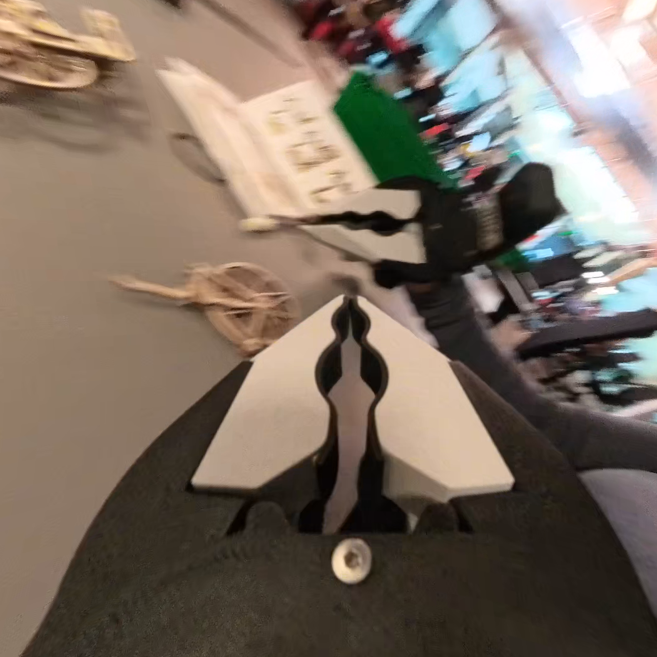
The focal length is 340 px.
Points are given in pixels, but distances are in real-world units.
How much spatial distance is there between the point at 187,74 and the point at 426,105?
4868 mm

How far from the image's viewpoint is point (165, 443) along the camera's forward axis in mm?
75

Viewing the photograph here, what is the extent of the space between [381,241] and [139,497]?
23.6 centimetres

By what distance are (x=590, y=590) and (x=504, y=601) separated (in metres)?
0.016

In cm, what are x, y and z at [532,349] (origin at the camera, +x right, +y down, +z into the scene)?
(66.4, 6.5, 102.3)

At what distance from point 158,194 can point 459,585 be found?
0.853 feet

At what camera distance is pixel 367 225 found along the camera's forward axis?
287 millimetres

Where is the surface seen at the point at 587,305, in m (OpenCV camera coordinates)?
(3.876, -0.349, 4.653)

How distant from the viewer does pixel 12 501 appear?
11.9 centimetres

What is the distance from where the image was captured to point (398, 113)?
633mm

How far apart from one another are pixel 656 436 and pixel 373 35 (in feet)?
16.242

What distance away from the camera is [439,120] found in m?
4.591

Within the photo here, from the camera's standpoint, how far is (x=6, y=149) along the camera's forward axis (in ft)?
0.593

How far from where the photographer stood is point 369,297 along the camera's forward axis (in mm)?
369

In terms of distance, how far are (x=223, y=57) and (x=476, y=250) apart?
1.288ft

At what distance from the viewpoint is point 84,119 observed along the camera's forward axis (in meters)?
0.224

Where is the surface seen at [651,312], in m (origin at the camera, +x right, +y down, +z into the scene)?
(1.010, -0.054, 0.957)

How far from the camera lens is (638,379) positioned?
4042mm
